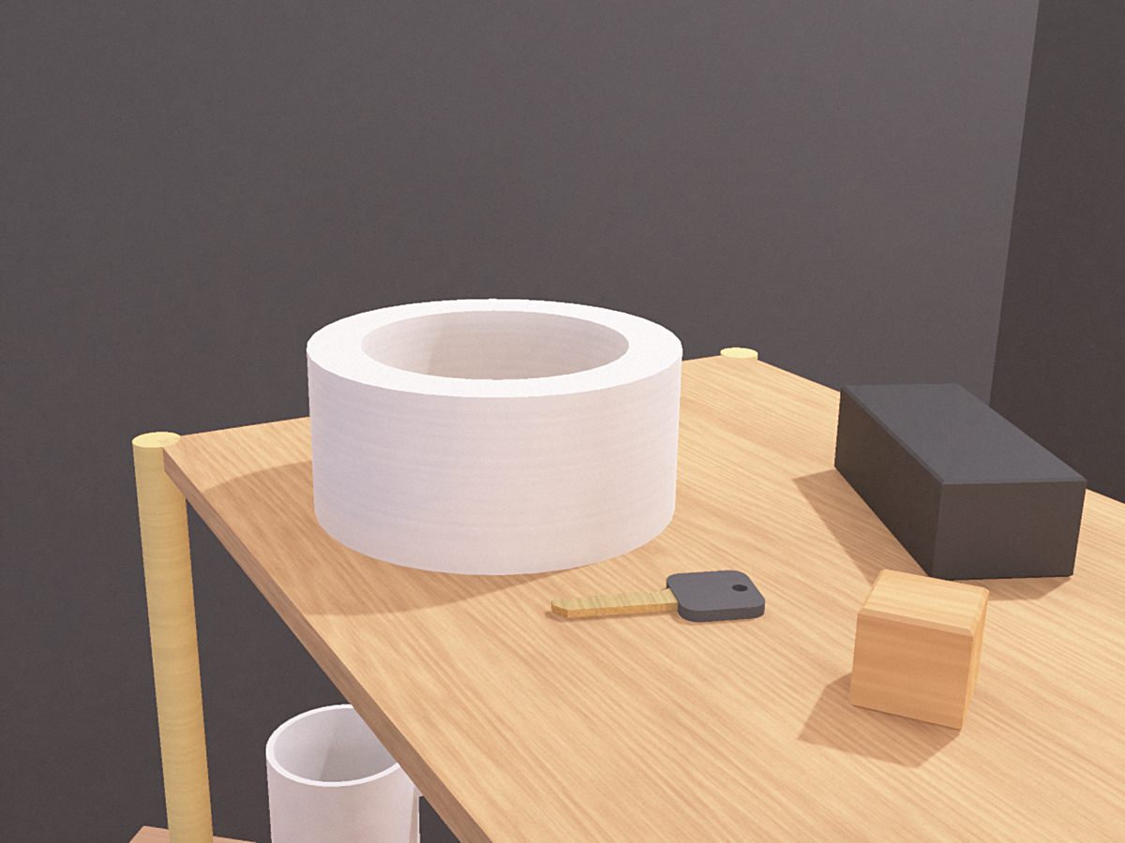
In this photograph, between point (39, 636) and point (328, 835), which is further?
point (39, 636)

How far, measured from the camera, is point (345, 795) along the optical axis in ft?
1.826

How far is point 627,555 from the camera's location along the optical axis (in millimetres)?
351

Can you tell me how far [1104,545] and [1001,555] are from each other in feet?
0.145

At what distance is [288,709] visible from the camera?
101.2 cm

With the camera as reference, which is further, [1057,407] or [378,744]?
[1057,407]

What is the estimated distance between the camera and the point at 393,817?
1.878 ft

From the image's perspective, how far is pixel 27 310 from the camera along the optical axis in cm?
90.9

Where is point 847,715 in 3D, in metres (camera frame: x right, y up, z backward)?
(0.060, -0.062, -0.276)

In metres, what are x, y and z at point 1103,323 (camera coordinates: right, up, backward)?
(1.428, 0.258, -3.470)

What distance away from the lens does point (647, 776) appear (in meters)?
0.254

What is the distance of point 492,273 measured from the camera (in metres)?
0.907

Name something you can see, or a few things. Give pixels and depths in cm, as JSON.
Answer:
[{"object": "box", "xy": [959, 482], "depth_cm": 33.0}]

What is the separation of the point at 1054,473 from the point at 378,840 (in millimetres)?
354

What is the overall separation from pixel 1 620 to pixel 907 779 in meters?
0.880

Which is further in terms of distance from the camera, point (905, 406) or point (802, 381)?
point (802, 381)

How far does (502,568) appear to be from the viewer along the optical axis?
1.109 feet

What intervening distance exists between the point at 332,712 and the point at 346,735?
0.57 inches
